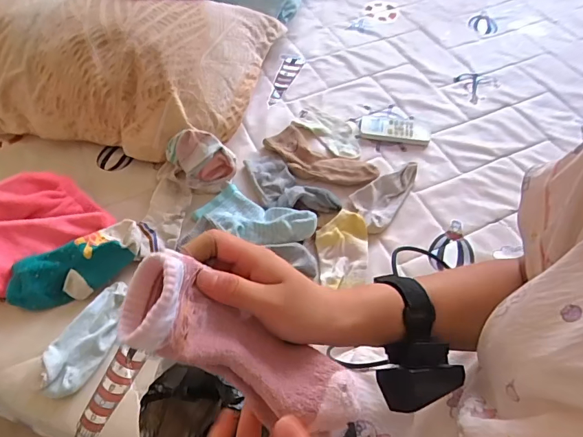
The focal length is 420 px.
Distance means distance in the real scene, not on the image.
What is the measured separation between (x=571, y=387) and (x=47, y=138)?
0.822m

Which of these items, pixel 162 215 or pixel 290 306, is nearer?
pixel 290 306

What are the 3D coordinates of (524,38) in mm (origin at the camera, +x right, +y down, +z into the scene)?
(552, -429, 1063)

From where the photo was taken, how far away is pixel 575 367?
9.16 inches

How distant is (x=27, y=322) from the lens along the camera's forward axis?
579mm

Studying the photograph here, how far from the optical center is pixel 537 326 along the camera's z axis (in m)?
0.264

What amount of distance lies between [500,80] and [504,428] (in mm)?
878

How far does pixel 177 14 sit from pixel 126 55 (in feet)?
0.472

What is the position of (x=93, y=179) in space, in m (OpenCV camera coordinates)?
(-0.370, -0.073, 0.761)

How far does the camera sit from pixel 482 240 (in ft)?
2.341

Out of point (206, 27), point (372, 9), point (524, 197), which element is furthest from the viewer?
point (372, 9)

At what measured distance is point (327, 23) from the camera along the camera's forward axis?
1.056 m

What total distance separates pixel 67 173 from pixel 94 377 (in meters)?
0.404

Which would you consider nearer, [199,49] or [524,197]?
[524,197]

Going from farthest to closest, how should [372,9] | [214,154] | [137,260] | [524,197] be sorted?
[372,9] > [214,154] > [137,260] > [524,197]

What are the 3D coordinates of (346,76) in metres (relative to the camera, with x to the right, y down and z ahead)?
(0.116, -0.306, 0.927)

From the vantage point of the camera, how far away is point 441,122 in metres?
0.866

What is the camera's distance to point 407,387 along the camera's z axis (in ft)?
1.044

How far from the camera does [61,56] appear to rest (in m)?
0.718

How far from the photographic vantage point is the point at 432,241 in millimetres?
710

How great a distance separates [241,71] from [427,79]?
16.00 inches

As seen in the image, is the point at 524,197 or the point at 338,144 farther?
the point at 338,144

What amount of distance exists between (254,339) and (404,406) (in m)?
0.121
